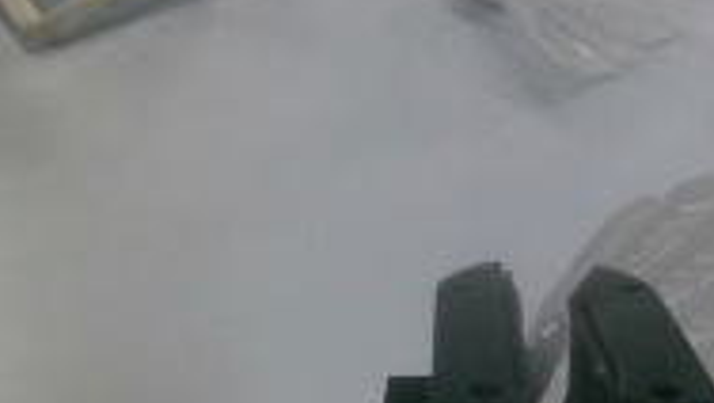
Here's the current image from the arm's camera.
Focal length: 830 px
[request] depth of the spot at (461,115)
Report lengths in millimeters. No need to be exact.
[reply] 246 millimeters
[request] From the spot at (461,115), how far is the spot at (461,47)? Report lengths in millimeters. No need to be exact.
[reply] 38 millimeters
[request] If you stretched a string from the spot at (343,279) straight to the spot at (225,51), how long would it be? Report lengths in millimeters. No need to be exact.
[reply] 129 millimeters
